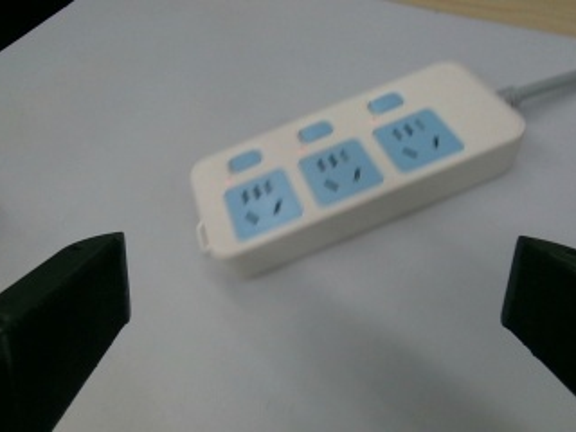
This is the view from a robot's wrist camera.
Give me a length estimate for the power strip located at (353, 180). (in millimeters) That's around 169 mm.
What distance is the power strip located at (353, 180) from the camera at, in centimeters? 19.1 cm, roughly.
